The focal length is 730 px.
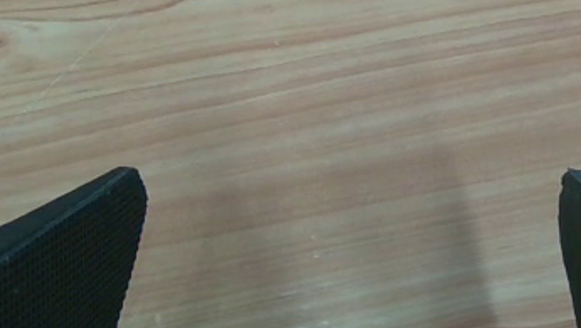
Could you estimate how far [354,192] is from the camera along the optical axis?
20.0 centimetres

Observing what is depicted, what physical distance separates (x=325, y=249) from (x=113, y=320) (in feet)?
0.221

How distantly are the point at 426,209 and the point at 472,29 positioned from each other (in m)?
0.061

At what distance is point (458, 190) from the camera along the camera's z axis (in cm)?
20.1

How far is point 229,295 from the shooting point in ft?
0.623

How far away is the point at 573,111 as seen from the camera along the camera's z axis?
211mm

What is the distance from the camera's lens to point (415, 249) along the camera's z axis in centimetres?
19.5

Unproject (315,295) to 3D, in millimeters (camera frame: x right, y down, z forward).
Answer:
(7, 33, 191)

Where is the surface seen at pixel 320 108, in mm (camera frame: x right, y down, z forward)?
(9, -16, 207)

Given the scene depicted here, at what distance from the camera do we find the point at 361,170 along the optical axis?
0.202 meters

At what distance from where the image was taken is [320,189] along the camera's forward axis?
0.200 m

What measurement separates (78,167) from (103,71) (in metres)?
0.028

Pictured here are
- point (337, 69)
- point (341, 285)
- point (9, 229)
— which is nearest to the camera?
point (9, 229)

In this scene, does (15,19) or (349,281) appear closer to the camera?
(349,281)

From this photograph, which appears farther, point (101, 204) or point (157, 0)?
point (157, 0)

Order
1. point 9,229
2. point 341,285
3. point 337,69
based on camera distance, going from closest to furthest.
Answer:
point 9,229 < point 341,285 < point 337,69

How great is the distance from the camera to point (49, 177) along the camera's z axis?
0.198 m

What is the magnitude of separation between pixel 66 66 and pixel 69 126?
0.018 meters

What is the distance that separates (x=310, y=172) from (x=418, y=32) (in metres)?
0.056

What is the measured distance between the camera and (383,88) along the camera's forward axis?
210 mm

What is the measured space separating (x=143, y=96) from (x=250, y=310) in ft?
0.216

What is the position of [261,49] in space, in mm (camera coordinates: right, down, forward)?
(-8, -34, 213)

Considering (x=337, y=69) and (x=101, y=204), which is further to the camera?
(x=337, y=69)
